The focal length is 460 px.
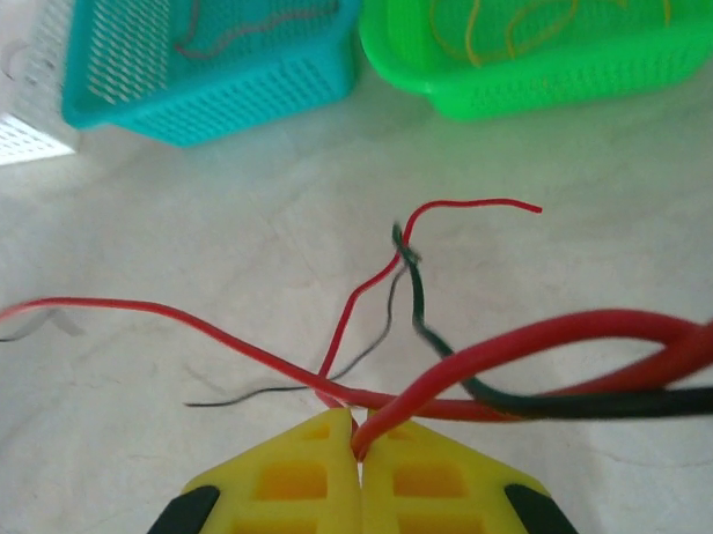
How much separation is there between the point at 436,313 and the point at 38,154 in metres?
0.48

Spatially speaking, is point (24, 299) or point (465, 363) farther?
point (24, 299)

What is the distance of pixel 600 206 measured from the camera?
32.3 cm

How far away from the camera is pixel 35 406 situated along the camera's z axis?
1.390ft

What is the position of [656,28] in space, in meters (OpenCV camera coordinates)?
(0.163, -0.130, 0.246)

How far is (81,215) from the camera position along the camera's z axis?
1.558 ft

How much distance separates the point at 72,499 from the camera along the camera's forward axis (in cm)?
38.4

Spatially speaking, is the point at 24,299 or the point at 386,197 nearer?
the point at 386,197

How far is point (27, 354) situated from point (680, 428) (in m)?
0.55

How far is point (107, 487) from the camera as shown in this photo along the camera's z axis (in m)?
0.38

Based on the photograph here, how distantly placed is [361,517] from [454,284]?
0.29m

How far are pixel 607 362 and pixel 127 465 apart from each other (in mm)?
379

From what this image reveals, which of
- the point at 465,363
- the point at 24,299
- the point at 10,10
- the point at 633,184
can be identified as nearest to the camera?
the point at 465,363

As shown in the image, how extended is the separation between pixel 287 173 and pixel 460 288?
0.19 meters

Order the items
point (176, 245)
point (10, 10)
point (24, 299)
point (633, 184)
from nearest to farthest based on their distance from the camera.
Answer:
1. point (633, 184)
2. point (176, 245)
3. point (24, 299)
4. point (10, 10)

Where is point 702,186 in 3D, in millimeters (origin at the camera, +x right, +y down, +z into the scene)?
(234, -55, 307)

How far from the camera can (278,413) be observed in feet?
1.15

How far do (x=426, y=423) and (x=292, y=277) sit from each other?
0.16 metres

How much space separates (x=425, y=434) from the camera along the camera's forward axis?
0.08m

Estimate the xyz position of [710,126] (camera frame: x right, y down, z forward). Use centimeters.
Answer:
(24.7, -9.8, 31.6)

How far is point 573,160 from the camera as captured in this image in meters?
0.34

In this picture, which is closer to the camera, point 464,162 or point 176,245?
point 464,162

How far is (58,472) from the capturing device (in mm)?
396
